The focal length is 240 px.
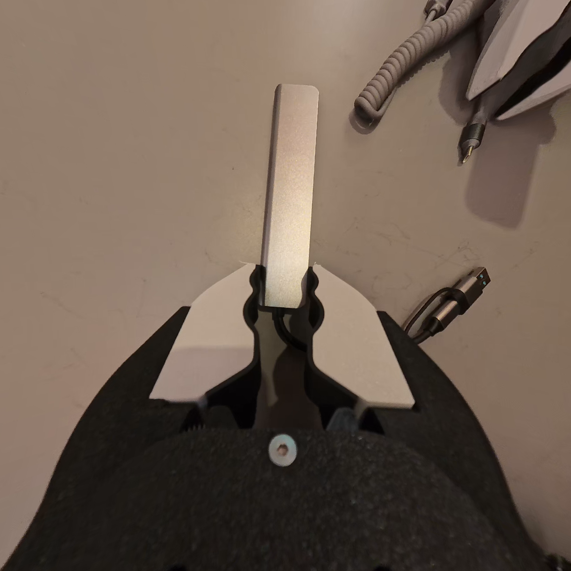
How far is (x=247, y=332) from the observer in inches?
3.22

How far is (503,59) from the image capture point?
0.474 ft

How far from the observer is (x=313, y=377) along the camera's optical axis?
7.2cm

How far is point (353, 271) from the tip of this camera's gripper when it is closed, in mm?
47

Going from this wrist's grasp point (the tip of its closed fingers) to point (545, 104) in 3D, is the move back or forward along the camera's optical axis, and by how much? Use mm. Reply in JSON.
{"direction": "forward", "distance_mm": 46}

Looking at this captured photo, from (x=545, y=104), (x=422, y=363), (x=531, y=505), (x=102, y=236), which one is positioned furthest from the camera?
(x=545, y=104)

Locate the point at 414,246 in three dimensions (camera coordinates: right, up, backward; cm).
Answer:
(8.8, 2.7, -16.4)

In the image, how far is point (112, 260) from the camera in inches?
5.37

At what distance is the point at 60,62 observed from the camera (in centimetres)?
14.1

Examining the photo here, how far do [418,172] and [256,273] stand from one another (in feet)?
0.464

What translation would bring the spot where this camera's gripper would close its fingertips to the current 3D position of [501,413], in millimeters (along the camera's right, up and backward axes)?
(147, -96, -18)

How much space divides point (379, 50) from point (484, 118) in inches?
3.54

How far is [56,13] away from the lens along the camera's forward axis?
14.3 centimetres

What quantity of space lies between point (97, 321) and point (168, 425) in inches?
4.26

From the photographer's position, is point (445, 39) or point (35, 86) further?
point (445, 39)

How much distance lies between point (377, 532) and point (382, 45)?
0.849 ft

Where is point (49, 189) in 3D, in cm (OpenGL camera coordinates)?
(-13.3, 5.4, -13.5)

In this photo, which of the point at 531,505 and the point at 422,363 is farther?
the point at 531,505

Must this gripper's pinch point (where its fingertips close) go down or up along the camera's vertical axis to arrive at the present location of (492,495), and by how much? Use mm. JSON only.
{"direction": "down", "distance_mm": 51}

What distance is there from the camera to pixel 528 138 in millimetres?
184

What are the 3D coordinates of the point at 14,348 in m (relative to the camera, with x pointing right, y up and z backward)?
(-0.142, -0.033, -0.126)

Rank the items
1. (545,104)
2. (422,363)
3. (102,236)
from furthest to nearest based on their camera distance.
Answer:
(545,104) > (102,236) > (422,363)

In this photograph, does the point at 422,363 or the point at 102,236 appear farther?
the point at 102,236

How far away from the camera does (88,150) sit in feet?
0.457

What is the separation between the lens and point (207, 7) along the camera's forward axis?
157 millimetres

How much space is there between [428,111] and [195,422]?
0.235 m

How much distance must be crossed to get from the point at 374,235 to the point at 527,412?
160 millimetres
